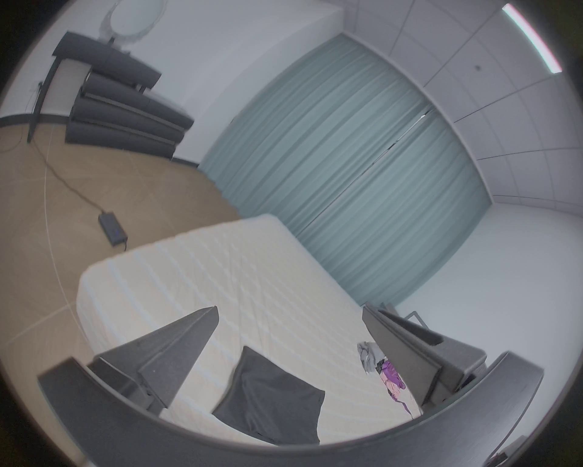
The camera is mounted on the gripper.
the spot at [348, 100] distance from viewpoint (centimetres) = 144
the spot at [224, 134] depth (from camera) (centimetres) = 179
direct distance the spot at [203, 260]–the spot at [348, 100] (centimetres) = 214
deeper of the spot at [203, 260] and the spot at [375, 165] = spot at [375, 165]
